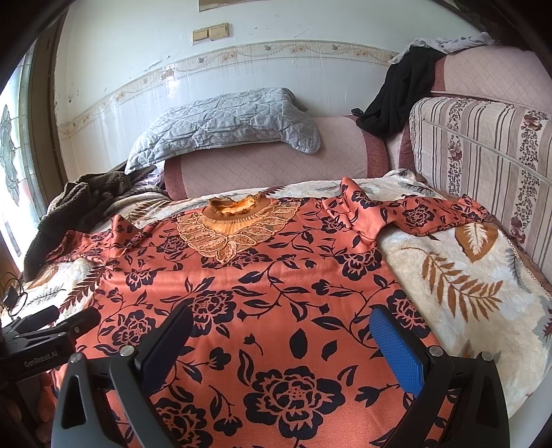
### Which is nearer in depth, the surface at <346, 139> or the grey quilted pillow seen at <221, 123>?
Weighing the surface at <346, 139> against the grey quilted pillow seen at <221, 123> for camera distance, the nearer is the grey quilted pillow seen at <221, 123>.

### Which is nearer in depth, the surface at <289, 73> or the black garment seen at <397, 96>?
Weighing the surface at <289, 73> against the black garment seen at <397, 96> for camera distance, the nearer is the black garment seen at <397, 96>.

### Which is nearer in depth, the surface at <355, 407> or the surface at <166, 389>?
Weighing the surface at <355, 407> against the surface at <166, 389> for camera distance, the nearer is the surface at <355, 407>.

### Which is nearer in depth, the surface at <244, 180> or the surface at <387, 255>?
Weighing the surface at <244, 180> against the surface at <387, 255> for camera distance, the nearer is the surface at <387, 255>.

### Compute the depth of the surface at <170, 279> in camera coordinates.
In camera coordinates, the surface at <170, 279> has a depth of 26.7 cm.

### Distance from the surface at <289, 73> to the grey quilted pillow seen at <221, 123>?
In the real scene, the grey quilted pillow seen at <221, 123> and the surface at <289, 73> are separated by 47.5 cm, point to point.

